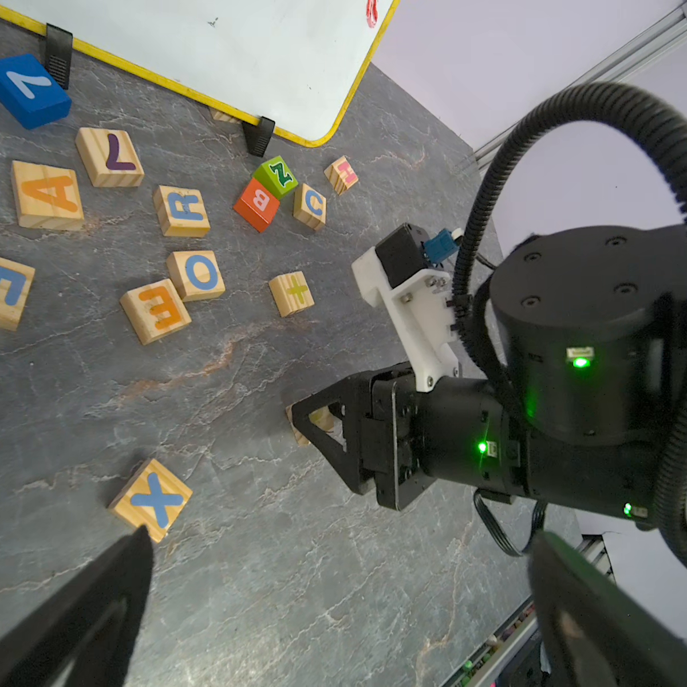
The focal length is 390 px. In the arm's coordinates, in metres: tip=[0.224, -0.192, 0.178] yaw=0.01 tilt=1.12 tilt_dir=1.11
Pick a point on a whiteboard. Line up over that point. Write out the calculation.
Whiteboard: at (251, 53)
Spot straight below the gripper: (114, 551)
Offset right in the picture ≈ 0.003 m
Offset up in the picture ≈ 0.325 m
Picture right, in the arm's axes = (cos(yaw), sin(yaw)) = (cos(0.01), sin(0.01)) = (1.000, 0.010)
Picture up, in the arm's axes = (-sin(yaw), cos(yaw)) = (-0.010, 1.000)
Move = offset right × picture right + offset up × picture up = 0.003 × (1.000, 0.010) + 0.325 × (-0.010, 1.000) = (0.000, 0.325) m
Target = tip + move = (0.224, -0.192) + (0.000, 0.325) = (0.224, 0.133) m
Length of the move = √(0.000² + 0.325²) = 0.325 m
Already lined up (within 0.02 m)? 0.325 ≥ 0.02, so no
